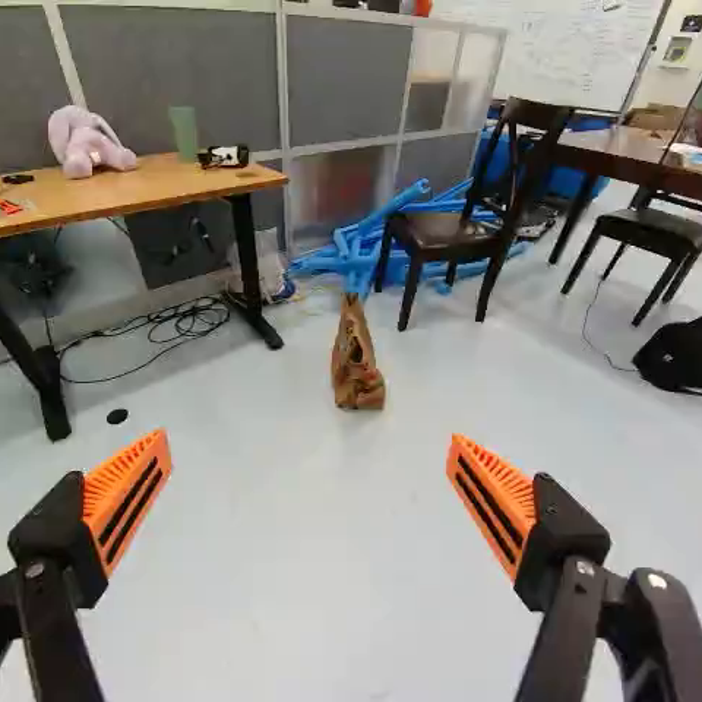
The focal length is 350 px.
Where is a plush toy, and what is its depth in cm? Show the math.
Pixel: (82, 145)
Endpoints: (50, 146), (116, 133)
Size in the image = √((116 - 50)² + (146 - 133)²) = 67 px
Real size ≈ 22.2 cm
Distance = focal length × real size / size in the image = 350 × 22.2 / 67 = 116.0 cm
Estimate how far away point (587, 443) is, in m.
1.21
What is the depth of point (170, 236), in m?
1.66
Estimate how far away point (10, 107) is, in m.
1.16
